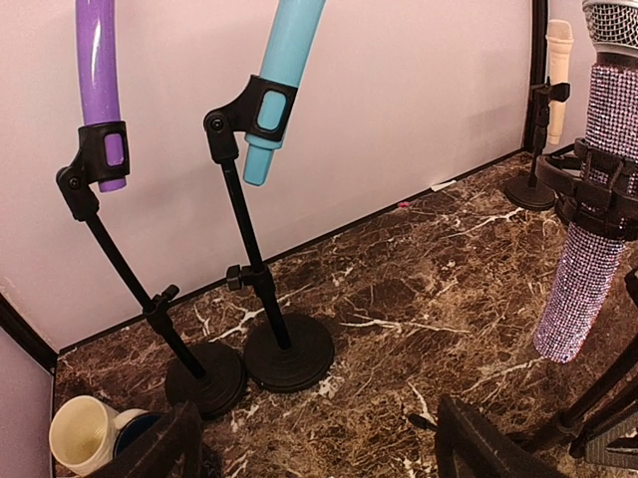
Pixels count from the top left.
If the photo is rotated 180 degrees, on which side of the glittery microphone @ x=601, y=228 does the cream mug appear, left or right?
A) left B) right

B

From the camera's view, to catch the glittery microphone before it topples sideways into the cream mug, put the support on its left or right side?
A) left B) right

A

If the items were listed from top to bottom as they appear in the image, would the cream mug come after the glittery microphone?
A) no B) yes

B

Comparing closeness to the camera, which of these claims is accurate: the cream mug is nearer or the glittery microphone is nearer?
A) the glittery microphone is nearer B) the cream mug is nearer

A

